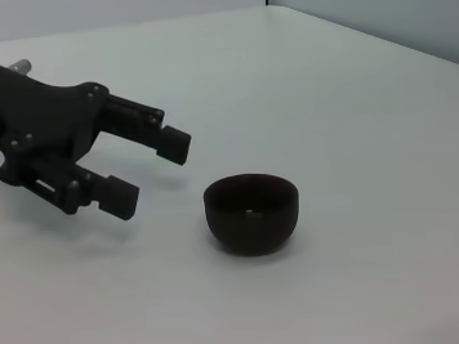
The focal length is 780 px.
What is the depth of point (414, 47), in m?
0.782
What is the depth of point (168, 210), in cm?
46.2
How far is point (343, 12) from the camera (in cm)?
86.9
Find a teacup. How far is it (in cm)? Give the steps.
Position in the image: (250, 210)
Edge pixels: (205, 215), (297, 215)
Apparent span = 297 - 205 = 92 px
Actual span ≈ 4.8 cm
Depth = focal length × actual span / apparent span = 780 × 4.8 / 92 = 40.7 cm
